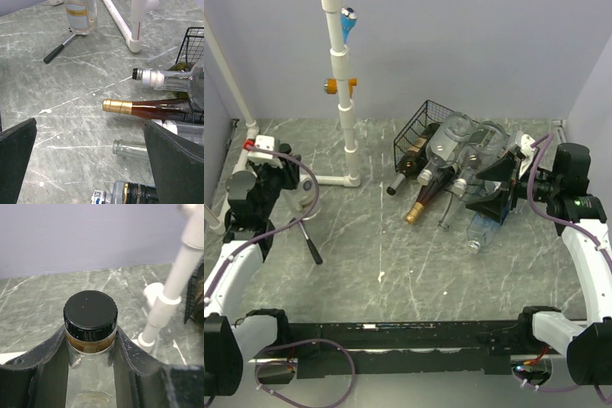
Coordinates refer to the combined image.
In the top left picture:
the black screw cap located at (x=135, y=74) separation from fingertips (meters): 0.32
